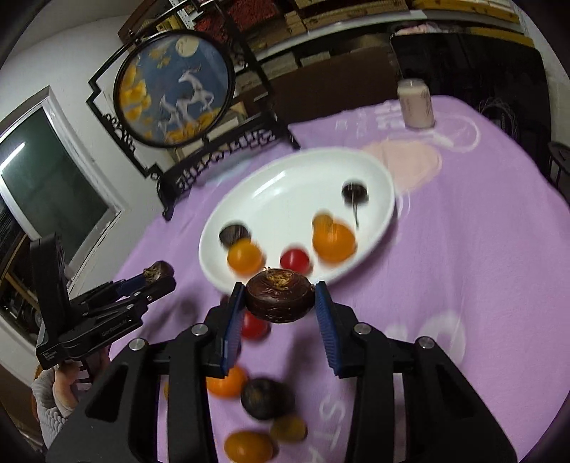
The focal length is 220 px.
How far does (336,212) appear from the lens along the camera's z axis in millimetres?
260

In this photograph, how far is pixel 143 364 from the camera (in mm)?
53

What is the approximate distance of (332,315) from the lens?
8.7cm

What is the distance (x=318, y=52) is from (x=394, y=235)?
112.0cm

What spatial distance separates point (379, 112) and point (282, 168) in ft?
0.994

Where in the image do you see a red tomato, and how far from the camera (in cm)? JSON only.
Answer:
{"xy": [254, 326], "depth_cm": 18.1}

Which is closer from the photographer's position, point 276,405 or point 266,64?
point 276,405

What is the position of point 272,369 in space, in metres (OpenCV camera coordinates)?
(-0.008, 0.120, 0.164)

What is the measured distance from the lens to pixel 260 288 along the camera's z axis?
0.115 meters

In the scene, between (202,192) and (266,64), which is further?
(266,64)

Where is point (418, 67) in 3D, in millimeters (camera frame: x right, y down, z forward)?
(587, -715, 603)

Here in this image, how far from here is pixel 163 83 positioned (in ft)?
1.186

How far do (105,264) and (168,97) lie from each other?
3.725ft

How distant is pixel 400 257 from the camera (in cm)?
18.5

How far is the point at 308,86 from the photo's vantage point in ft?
3.045

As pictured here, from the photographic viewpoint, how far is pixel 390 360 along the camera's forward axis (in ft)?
0.184

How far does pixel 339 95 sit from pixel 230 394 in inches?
45.76

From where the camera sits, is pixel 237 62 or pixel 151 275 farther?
pixel 237 62

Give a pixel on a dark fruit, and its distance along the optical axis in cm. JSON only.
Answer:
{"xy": [265, 397], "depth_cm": 12.8}
